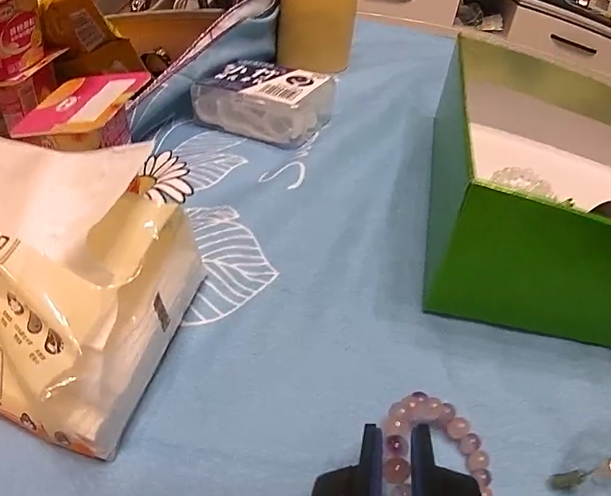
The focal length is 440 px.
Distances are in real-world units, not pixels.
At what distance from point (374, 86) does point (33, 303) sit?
31.7 cm

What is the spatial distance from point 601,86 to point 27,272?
36.6cm

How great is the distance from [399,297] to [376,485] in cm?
11.8

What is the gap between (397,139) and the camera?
0.299 m

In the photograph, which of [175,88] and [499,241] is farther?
[175,88]

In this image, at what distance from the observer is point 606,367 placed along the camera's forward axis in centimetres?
17.1

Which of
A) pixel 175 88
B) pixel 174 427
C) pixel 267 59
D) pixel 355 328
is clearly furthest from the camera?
pixel 267 59

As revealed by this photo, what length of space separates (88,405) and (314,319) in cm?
9.9

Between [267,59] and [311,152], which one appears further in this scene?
[267,59]

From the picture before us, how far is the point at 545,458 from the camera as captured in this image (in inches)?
5.52

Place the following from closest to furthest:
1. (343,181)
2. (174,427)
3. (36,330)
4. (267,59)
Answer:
(36,330)
(174,427)
(343,181)
(267,59)

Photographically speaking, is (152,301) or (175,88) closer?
(152,301)

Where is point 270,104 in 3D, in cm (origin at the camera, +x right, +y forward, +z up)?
(-2.4, 27.2, 9.1)

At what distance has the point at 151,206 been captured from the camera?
161mm

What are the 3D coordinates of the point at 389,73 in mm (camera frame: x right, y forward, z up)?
(71, 385, 165)

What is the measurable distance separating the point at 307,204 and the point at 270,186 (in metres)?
0.027

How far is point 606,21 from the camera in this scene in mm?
1468

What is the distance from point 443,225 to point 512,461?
10.1cm

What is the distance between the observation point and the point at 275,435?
15.0cm

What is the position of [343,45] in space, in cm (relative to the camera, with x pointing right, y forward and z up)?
(2.7, 37.5, 18.6)

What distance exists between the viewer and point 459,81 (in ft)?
0.713

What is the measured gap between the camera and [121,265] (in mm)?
144

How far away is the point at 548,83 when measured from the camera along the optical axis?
283 mm
